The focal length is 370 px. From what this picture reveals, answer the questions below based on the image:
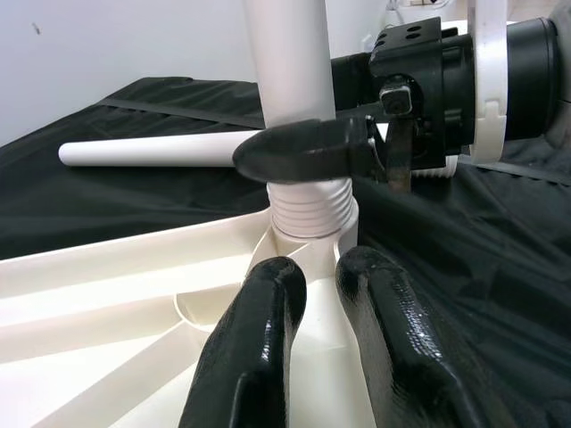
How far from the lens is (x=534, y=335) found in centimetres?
16.3

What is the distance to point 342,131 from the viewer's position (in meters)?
0.125

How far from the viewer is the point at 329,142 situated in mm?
125

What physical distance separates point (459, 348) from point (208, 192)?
23.0 cm

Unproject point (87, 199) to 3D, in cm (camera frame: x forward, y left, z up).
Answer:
(28.5, 15.9, 1.4)

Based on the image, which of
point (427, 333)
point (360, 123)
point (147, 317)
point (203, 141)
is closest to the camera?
point (427, 333)

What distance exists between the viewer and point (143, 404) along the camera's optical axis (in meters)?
0.149

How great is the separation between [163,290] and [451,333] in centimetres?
16.8

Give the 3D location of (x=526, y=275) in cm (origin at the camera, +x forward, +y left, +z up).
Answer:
(18.5, -12.4, -3.1)

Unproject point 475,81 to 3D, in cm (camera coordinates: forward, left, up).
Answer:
(12.9, -6.8, 4.9)

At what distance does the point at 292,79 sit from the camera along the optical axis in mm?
138

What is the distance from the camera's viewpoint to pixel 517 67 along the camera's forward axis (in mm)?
127

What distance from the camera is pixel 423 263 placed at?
200 mm

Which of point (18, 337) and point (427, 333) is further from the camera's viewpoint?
point (18, 337)

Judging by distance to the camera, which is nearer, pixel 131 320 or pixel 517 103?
pixel 517 103

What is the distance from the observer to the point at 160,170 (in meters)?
0.303

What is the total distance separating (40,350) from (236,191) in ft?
0.489

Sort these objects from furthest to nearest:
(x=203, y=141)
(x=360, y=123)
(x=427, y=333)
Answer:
1. (x=203, y=141)
2. (x=360, y=123)
3. (x=427, y=333)

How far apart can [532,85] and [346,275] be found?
0.103m

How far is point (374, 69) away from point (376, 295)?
0.103 metres

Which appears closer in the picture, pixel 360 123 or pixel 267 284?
pixel 267 284

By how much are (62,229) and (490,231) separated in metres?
0.284

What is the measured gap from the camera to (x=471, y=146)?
0.146m
